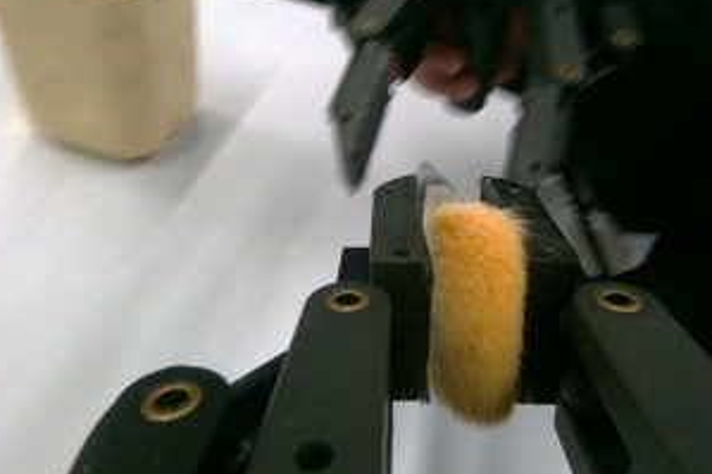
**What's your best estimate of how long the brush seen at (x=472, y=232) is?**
1.4 in

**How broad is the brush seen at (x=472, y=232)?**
0.6 in

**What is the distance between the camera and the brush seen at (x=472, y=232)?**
3.2 in

